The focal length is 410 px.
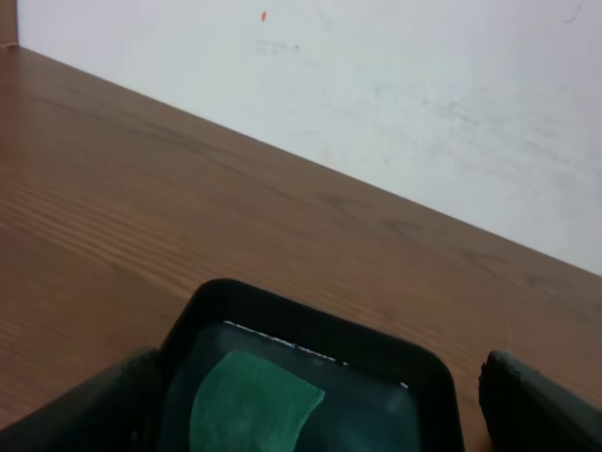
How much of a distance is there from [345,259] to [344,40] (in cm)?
29.4

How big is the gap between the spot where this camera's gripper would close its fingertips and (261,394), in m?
0.16

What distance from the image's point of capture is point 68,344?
0.26 meters

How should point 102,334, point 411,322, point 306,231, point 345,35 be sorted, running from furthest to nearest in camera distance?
point 345,35 > point 306,231 > point 411,322 > point 102,334

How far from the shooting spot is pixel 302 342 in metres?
0.31

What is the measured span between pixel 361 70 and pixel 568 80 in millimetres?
262

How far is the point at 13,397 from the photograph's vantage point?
9.04 inches

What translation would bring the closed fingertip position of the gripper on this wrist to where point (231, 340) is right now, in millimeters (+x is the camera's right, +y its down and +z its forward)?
(-55, 50, 205)

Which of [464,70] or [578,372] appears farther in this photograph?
[464,70]

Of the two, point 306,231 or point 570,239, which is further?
point 570,239

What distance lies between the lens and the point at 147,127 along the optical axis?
546 mm

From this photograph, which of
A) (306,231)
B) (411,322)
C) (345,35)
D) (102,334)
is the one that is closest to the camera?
(102,334)

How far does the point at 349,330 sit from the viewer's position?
0.974ft

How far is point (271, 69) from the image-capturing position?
0.57 metres

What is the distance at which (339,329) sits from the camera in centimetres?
29.8

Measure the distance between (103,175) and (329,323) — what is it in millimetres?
287

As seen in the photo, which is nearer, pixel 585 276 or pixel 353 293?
pixel 353 293

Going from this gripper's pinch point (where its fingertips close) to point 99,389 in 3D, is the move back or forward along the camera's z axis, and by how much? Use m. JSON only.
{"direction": "back", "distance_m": 0.022}

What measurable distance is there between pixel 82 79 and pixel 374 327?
547 millimetres

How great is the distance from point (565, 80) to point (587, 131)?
7.6 cm

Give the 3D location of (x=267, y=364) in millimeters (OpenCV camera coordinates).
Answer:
(-21, 87, 256)

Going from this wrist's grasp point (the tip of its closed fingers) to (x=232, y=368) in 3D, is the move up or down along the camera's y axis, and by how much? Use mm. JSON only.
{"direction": "down", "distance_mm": 53}

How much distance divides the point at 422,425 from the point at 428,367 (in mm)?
40

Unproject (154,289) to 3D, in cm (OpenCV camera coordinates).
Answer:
(-11.3, 4.9, 32.3)

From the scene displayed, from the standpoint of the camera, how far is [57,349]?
26.0 cm

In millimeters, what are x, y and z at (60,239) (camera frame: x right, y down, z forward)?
(-194, 11, 338)

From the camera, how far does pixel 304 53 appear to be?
0.55 meters
